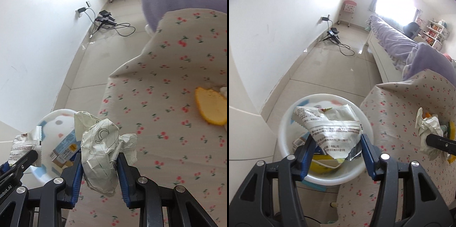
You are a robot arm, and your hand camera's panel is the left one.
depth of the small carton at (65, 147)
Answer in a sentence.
It's 32.5 cm away.
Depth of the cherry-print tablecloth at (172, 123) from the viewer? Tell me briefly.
Around 19.5 cm.
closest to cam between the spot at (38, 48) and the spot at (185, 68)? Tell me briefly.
Looks like the spot at (185, 68).
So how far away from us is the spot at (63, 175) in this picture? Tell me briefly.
7.9 cm.
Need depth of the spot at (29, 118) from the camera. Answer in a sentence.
Its depth is about 49.5 cm.
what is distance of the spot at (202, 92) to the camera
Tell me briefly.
Around 17.6 cm.
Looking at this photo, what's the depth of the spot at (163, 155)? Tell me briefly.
17.6 cm, roughly.
